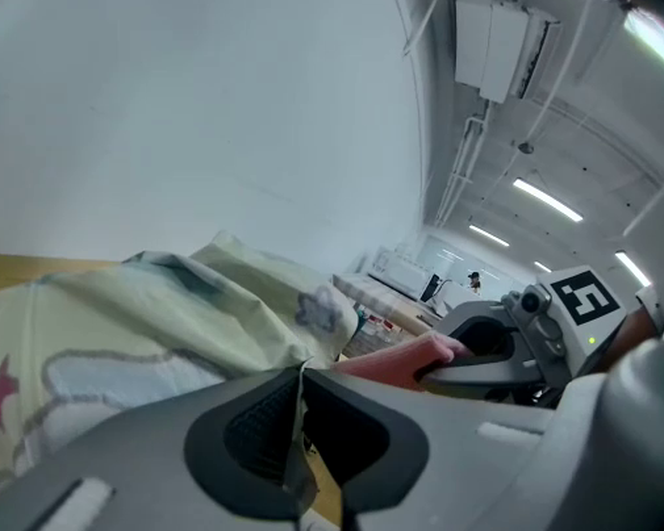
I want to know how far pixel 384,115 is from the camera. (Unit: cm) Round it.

87

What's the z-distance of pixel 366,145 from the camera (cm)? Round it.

85

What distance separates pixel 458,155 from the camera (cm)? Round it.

234

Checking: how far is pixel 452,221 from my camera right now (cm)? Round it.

494

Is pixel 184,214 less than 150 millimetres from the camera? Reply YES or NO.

NO.

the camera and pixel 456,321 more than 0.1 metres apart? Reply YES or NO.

YES.

